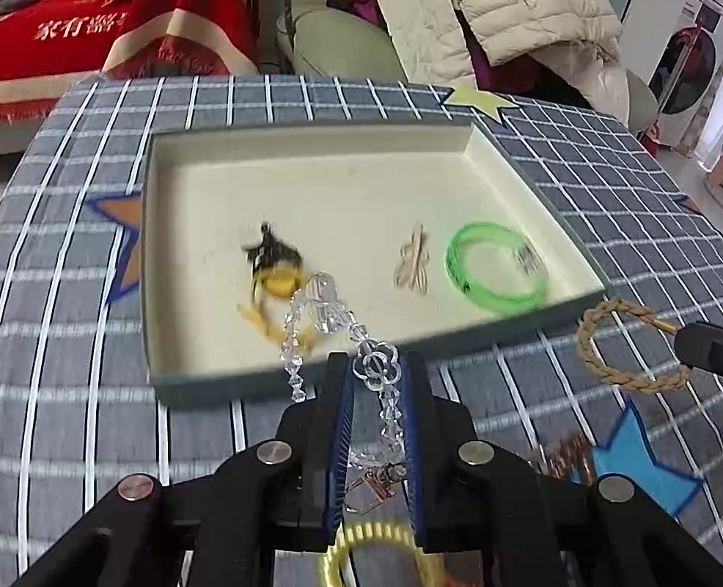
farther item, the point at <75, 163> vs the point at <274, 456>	the point at <75, 163>
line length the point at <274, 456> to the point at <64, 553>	0.043m
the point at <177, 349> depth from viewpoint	0.220m
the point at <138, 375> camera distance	0.213m
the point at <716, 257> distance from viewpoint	0.425m
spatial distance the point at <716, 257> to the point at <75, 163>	0.699m
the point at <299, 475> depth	0.078m
